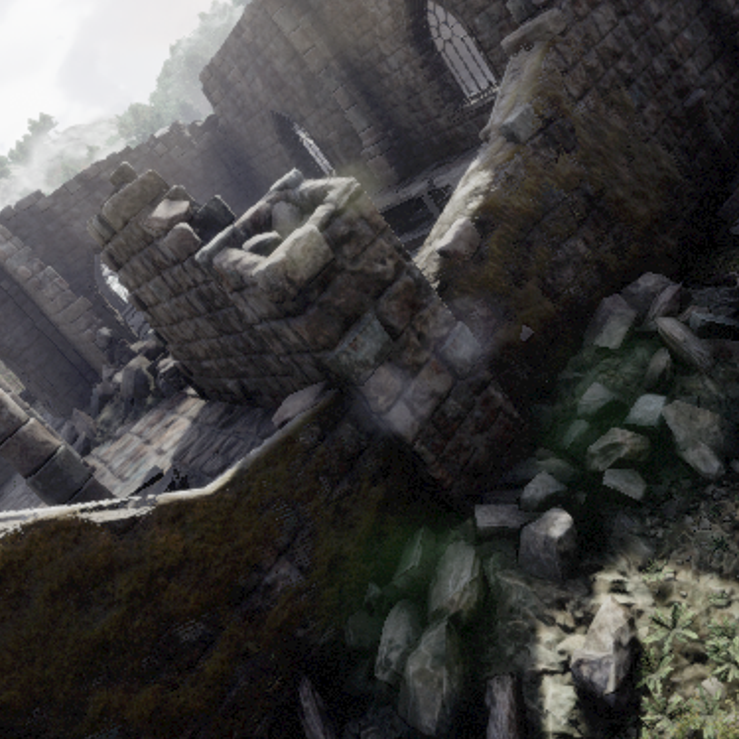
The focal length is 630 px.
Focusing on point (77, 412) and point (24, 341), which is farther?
point (24, 341)

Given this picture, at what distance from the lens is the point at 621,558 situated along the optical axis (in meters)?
5.87

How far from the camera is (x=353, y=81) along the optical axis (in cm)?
1717

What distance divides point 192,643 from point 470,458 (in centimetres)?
314

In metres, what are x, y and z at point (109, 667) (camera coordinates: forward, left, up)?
(5.42, 2.07, -2.31)

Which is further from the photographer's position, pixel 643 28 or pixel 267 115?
pixel 267 115

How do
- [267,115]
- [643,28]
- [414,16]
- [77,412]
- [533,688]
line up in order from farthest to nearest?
[267,115], [77,412], [414,16], [643,28], [533,688]

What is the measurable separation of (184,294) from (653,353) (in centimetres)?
622

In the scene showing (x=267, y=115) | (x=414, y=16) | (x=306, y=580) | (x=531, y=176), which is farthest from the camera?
(x=267, y=115)

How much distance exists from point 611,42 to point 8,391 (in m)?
13.3

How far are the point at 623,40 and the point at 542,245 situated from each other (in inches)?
157

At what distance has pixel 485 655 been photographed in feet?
18.6

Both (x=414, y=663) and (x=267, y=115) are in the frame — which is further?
(x=267, y=115)

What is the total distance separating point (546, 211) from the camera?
811 centimetres

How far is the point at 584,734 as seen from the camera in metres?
4.93

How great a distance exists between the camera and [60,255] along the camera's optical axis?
22.7 m

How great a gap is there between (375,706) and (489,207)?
5307 mm

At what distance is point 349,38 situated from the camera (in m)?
16.4

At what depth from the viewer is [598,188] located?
855 centimetres

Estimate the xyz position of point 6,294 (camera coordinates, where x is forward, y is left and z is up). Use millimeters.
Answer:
(21924, 12712, 2755)

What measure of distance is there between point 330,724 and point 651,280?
6.27 metres

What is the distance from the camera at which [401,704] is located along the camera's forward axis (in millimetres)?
5579

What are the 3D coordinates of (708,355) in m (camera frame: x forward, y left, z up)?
(6.91, -3.69, 0.20)
